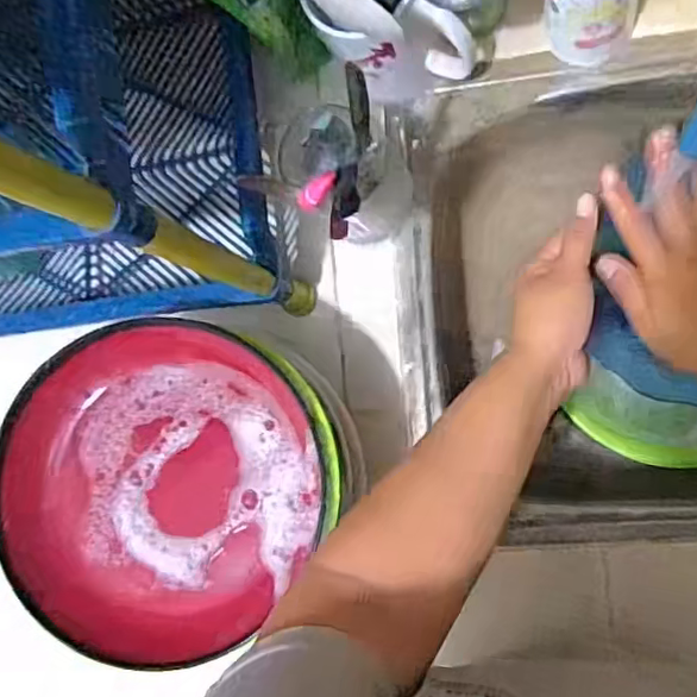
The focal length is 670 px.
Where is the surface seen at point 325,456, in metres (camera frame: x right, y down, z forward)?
(-0.012, 0.071, 0.433)

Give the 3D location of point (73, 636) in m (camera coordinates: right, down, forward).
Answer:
(-0.174, 0.190, 0.449)

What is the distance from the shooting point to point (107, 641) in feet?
1.468

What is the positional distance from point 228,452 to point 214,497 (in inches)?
1.26

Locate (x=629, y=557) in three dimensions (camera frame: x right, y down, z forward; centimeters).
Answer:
(22.2, 16.5, 48.3)

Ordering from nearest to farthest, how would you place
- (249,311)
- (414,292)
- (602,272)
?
(602,272) → (414,292) → (249,311)

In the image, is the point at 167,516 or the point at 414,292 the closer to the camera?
the point at 167,516

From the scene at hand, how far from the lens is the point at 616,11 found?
46.6cm

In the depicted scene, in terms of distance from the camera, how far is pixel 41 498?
492 millimetres

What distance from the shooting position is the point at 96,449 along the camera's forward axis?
1.636ft

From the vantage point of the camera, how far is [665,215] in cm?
45.1

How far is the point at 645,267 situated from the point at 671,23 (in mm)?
202

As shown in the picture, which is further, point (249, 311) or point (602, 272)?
point (249, 311)

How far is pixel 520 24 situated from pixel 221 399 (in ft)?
1.242

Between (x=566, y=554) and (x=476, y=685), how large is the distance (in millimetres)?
215

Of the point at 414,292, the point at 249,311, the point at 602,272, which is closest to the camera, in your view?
the point at 602,272

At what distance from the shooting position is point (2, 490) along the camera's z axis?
0.487 m

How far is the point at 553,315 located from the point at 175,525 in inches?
11.44

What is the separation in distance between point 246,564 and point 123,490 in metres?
0.099

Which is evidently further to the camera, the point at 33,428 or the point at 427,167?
the point at 427,167

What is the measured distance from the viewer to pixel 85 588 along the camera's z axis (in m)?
0.467

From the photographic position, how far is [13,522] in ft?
1.585

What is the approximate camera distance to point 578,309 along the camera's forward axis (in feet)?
1.416
